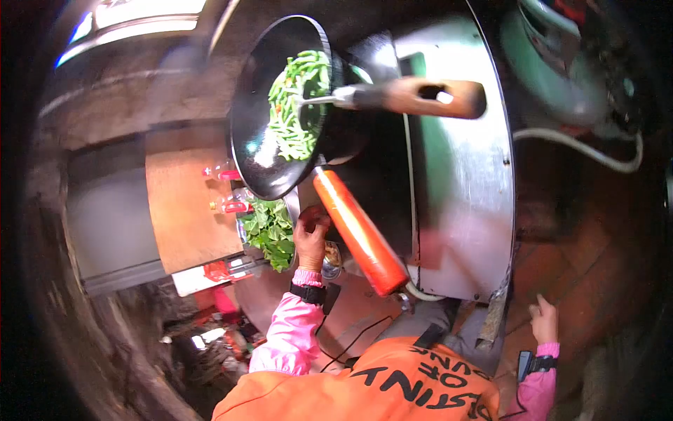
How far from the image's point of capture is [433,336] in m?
0.457

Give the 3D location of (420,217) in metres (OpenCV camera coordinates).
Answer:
(0.149, 0.011, 0.453)

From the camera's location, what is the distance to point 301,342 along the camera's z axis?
0.344m

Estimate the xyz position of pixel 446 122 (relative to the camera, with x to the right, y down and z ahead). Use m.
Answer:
(0.186, -0.179, 0.372)

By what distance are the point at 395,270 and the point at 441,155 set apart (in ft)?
1.002

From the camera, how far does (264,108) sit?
17.36 inches

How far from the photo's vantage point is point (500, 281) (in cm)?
34.8

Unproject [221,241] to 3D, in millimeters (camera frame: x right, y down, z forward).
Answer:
(-621, 134, 878)

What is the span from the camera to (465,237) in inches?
15.25

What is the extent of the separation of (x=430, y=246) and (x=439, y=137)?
9.12 inches

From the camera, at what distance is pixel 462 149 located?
14.12 inches

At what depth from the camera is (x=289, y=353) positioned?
283mm

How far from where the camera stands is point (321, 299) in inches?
16.32

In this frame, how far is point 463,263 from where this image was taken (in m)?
0.399
